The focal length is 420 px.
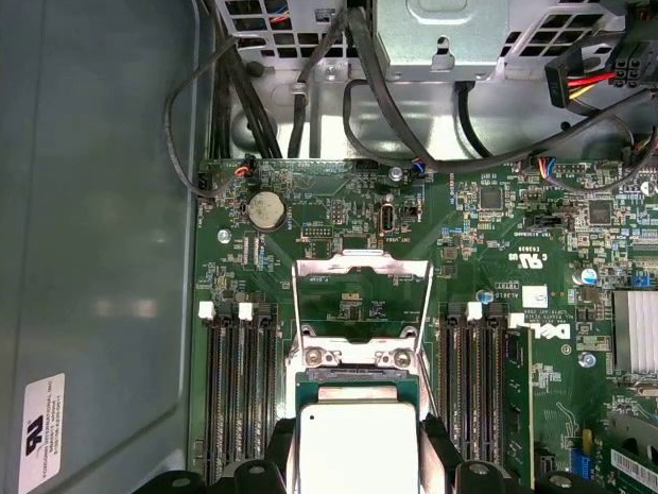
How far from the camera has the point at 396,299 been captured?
8.91 inches

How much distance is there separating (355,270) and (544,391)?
118mm

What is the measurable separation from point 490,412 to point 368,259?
0.358 feet

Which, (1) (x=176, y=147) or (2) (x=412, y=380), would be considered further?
(1) (x=176, y=147)

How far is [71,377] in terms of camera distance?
13.1 cm

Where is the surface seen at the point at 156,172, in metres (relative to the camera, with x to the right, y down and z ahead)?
(-0.079, -0.034, 0.192)

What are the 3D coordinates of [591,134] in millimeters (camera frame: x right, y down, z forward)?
(152, -65, 244)

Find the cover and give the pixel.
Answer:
[305, 296]

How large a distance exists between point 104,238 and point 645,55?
0.201 meters

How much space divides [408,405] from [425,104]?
0.581 feet

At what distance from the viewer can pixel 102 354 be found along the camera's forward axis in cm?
14.9

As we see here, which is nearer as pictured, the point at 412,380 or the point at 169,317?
the point at 412,380

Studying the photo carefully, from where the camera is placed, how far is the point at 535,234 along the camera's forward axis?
0.745 ft

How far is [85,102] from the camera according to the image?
136 millimetres

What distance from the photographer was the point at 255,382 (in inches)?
8.74

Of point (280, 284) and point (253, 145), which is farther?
point (253, 145)

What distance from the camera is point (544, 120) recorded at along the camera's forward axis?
24.7 centimetres

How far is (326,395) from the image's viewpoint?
0.153 meters
